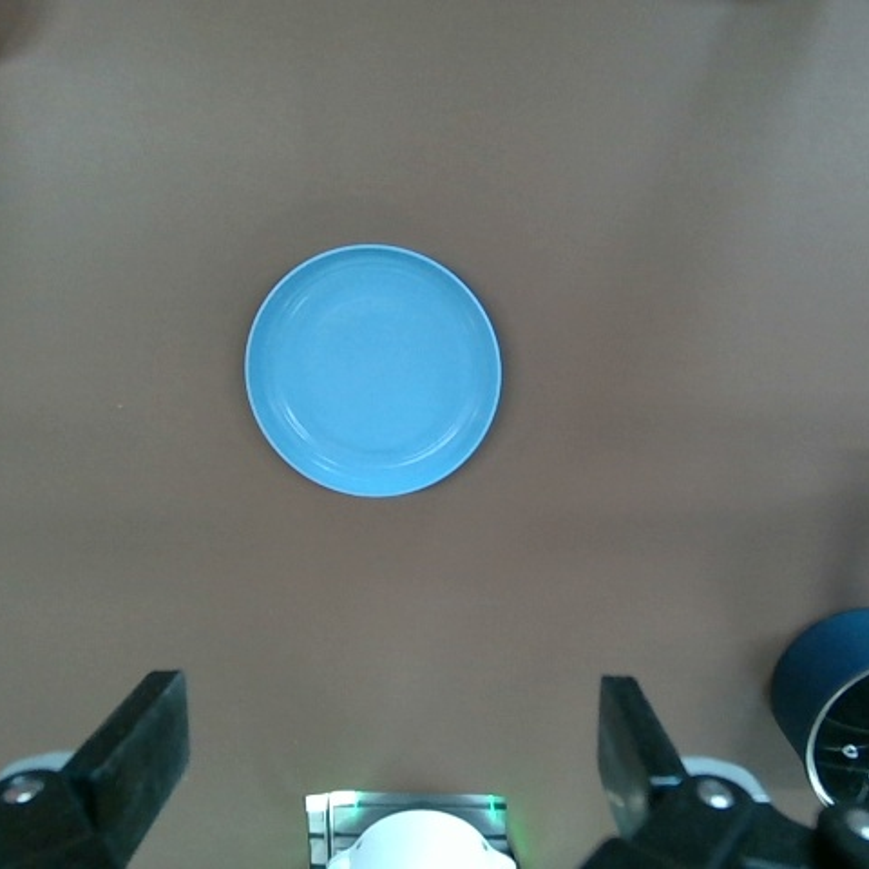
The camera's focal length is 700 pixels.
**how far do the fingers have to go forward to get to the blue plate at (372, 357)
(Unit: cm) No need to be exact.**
41 centimeters.

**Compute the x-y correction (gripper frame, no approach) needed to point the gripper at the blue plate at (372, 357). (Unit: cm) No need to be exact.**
5 centimeters left, 8 centimeters up.

